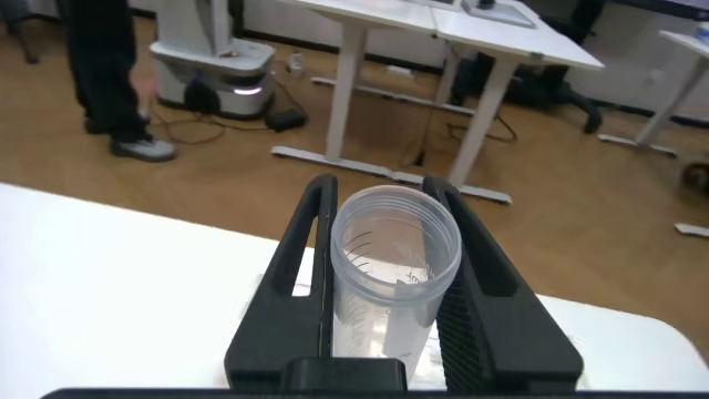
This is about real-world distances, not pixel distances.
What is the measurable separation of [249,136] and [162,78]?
1.807 ft

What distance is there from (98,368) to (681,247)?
2288 mm

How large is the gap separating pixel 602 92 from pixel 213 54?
302.4 cm

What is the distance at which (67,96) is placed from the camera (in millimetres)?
1841

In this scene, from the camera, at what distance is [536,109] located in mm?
2752

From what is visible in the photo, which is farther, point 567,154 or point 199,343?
point 567,154

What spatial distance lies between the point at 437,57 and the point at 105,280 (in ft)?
10.09

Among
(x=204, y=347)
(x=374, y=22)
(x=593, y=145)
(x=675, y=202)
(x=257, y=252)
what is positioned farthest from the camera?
(x=593, y=145)

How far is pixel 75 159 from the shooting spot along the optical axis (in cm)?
149.2

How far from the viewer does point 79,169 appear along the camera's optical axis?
57.18 inches

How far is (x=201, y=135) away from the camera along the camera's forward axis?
5.781 ft

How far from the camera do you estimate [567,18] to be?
2528 mm

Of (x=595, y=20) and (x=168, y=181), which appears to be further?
(x=595, y=20)

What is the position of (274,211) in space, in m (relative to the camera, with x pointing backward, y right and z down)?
(-1.447, -0.311, 0.031)

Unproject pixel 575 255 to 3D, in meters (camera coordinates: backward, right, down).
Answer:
(-1.542, 0.967, 0.225)

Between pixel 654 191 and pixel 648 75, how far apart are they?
4.485ft

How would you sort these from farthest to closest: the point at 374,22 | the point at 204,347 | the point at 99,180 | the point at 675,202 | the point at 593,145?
the point at 593,145 → the point at 675,202 → the point at 99,180 → the point at 374,22 → the point at 204,347

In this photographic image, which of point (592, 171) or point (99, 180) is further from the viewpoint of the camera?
point (592, 171)

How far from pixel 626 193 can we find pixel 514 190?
72.3 centimetres

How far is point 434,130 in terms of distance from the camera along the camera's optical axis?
7.252 ft

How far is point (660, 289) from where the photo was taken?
4.807ft

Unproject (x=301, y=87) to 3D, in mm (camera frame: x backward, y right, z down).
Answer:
(-2378, -330, -770)

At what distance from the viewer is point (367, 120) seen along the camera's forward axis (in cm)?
217.5
